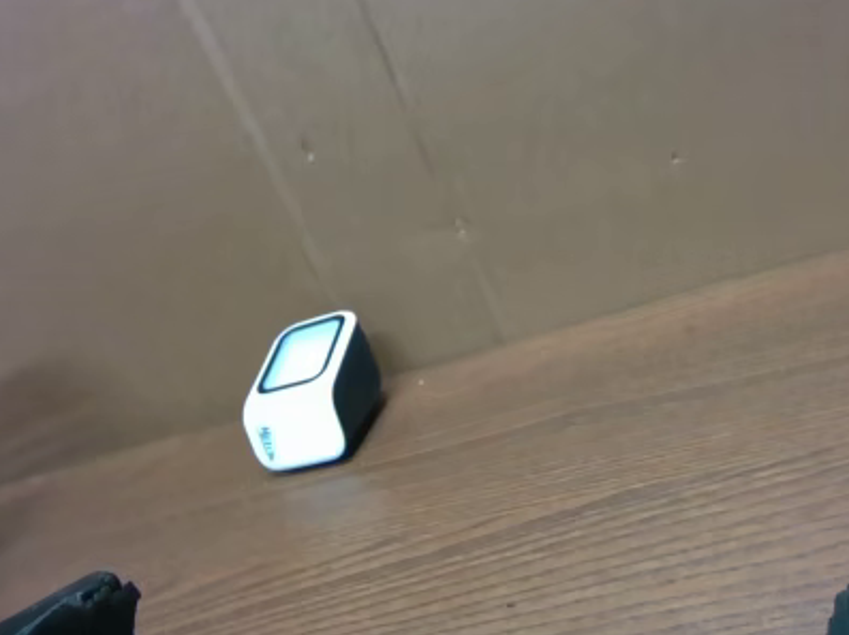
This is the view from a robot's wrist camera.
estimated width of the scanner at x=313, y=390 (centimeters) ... 11.9
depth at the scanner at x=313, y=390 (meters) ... 0.556
